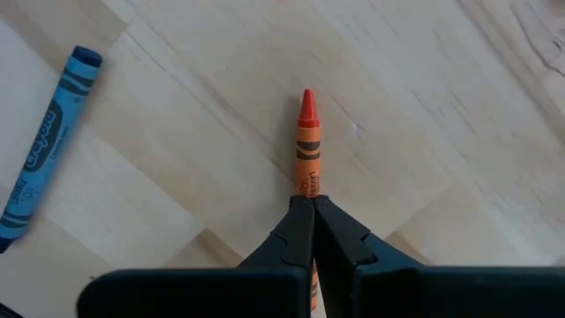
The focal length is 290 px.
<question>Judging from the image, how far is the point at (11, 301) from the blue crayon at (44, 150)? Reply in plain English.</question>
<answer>As the crow flies, the point at (11, 301) to the blue crayon at (44, 150) is 80 mm.</answer>
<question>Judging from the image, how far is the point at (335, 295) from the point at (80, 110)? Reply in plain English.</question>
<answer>As the crow flies, the point at (335, 295) to the point at (80, 110) is 103 mm.</answer>
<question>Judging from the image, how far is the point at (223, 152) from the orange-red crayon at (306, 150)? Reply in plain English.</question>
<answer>As the crow flies, the point at (223, 152) to the orange-red crayon at (306, 150) is 31 mm.</answer>
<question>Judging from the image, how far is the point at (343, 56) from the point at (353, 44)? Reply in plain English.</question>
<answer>As the crow flies, the point at (343, 56) to the point at (353, 44) is 5 mm.</answer>
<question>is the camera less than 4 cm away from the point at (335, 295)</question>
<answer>no</answer>
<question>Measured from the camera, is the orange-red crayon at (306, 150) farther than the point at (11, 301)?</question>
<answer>no</answer>
